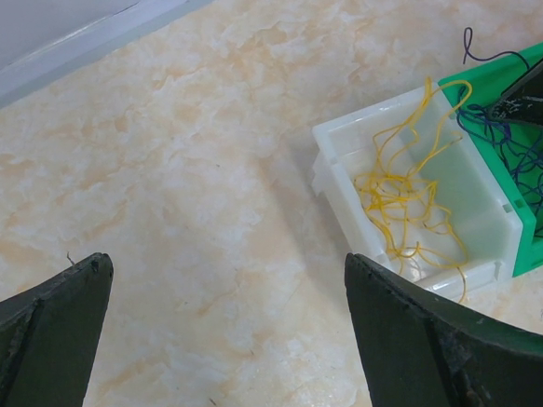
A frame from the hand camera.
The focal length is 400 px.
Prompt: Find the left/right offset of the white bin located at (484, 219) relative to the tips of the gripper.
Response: That's 0.216 m right.

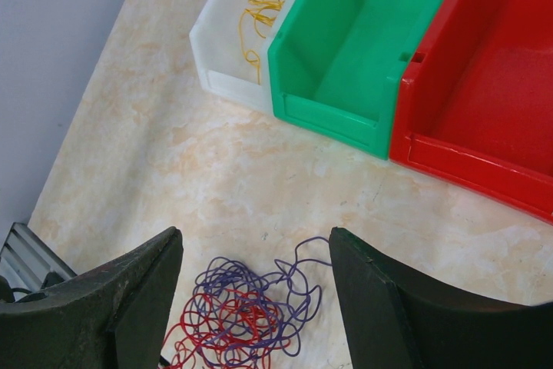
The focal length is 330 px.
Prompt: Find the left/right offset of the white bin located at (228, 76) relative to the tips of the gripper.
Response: That's 0.035 m left.

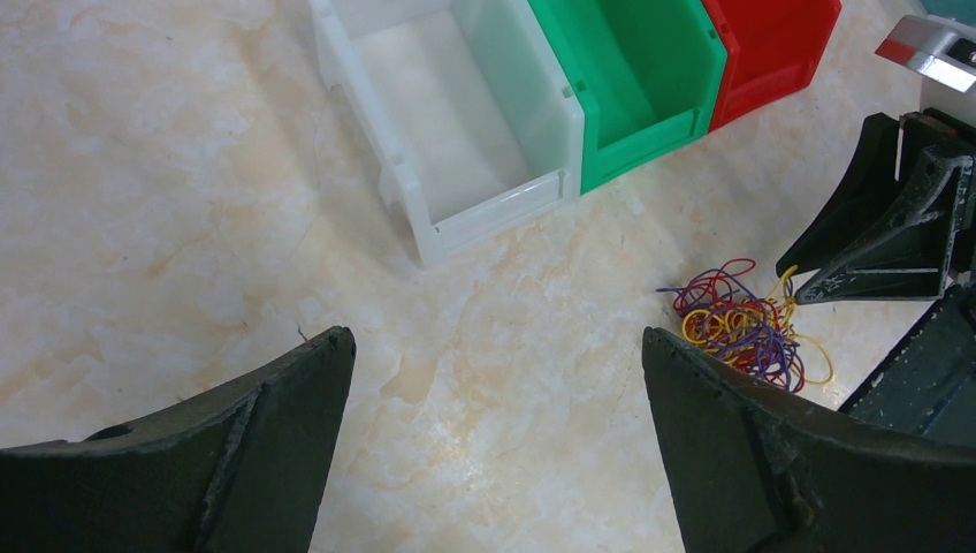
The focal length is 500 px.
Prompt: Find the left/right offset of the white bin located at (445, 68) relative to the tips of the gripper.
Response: That's 0.037 m left.

